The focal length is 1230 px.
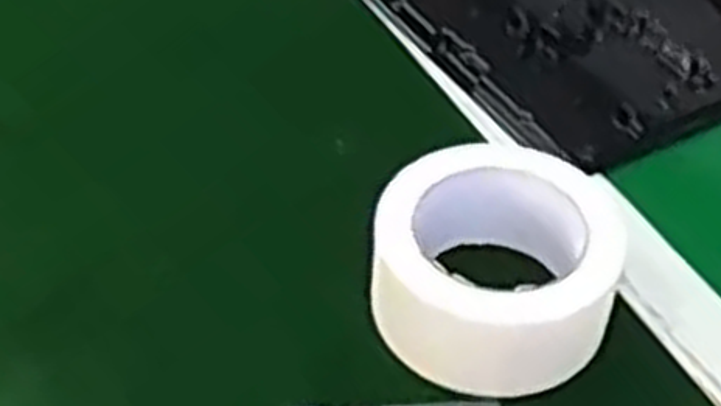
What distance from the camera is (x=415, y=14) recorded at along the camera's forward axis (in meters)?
0.74

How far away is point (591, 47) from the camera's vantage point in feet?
2.44

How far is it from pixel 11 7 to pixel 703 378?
767 mm

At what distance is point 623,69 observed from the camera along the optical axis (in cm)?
73.1

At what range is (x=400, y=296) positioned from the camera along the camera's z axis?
552 millimetres

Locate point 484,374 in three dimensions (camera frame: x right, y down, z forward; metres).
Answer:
(0.056, 0.078, 0.558)

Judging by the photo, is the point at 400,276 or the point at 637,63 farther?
the point at 637,63

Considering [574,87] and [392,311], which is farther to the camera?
[574,87]

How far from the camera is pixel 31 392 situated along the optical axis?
59.1 cm

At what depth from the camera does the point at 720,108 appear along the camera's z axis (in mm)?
703

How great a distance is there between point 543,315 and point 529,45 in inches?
9.70

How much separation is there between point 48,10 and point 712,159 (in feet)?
2.13

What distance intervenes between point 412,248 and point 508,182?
0.231 feet

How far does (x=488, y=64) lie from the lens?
0.72 metres

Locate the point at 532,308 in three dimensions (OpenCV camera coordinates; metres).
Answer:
(0.075, 0.046, 0.532)

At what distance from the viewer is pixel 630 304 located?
58.6cm

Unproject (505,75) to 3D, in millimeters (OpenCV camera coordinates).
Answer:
(85, -74, 717)

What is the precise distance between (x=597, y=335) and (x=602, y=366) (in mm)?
15

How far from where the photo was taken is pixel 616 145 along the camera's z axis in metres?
0.69

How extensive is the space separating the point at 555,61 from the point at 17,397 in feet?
1.18

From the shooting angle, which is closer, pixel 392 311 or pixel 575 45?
pixel 392 311
